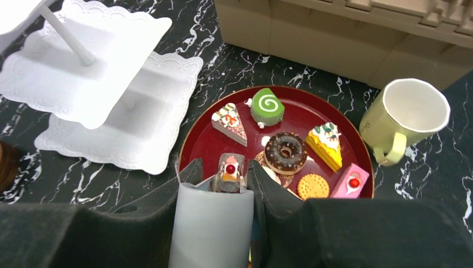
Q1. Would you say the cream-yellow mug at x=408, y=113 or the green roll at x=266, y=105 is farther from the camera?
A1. green roll

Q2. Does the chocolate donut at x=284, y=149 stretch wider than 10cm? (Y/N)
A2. N

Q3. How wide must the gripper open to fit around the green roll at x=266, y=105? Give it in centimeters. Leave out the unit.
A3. 5.2

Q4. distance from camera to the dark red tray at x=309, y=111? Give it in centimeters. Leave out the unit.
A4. 43.9

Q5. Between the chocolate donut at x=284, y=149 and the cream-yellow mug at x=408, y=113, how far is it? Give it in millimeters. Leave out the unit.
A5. 176

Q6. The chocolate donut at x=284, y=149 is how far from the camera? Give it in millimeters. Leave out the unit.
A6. 394

